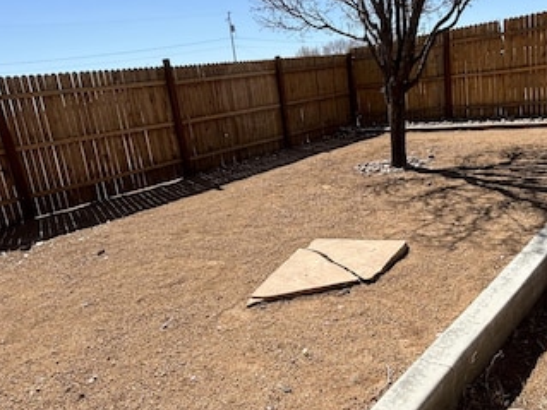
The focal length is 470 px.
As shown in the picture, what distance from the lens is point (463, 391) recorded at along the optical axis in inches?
85.3

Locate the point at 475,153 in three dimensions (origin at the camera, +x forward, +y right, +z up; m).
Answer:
(7.51, 3.31, 0.84)

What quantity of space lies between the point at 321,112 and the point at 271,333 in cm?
966

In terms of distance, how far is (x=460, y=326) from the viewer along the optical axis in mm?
2310

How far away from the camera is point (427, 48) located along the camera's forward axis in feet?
22.0

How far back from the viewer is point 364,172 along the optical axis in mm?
7084

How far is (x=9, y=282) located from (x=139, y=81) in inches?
182

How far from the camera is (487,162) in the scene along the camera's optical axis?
6786 mm

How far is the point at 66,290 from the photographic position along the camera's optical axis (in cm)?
408

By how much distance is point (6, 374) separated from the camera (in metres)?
2.87

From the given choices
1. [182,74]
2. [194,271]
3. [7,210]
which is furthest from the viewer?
[182,74]

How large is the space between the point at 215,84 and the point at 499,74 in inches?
248

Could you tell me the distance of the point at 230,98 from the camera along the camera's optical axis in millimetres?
9732

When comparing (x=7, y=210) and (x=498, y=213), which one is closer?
(x=498, y=213)

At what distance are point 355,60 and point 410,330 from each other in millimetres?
11001

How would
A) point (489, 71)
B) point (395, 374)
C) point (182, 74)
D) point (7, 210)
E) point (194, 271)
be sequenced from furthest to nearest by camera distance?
point (489, 71) > point (182, 74) > point (7, 210) > point (194, 271) > point (395, 374)

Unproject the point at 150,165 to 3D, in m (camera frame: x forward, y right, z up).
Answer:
(8.41, -2.13, 0.69)

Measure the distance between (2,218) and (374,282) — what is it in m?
5.66

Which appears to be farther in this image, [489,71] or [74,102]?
[489,71]

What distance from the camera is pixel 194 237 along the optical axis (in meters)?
5.08

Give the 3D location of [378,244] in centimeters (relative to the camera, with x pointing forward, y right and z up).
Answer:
(395, 89, -33)

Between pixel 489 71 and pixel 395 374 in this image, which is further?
pixel 489 71

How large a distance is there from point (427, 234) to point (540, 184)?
2025mm
